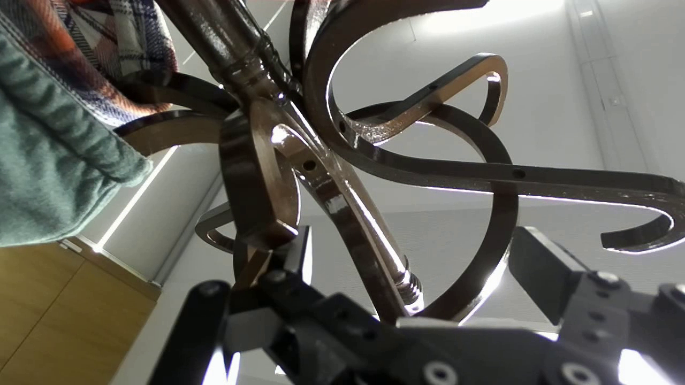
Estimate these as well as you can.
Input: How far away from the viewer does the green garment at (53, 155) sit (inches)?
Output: roughly 6.4 inches
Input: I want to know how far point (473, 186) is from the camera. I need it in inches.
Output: roughly 11.0 inches
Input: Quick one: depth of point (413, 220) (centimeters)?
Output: roughly 130.2 centimeters
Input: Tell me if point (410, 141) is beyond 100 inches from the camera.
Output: nope
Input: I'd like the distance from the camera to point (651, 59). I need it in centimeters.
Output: roughly 192.8 centimeters
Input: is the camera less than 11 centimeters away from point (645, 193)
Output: nope
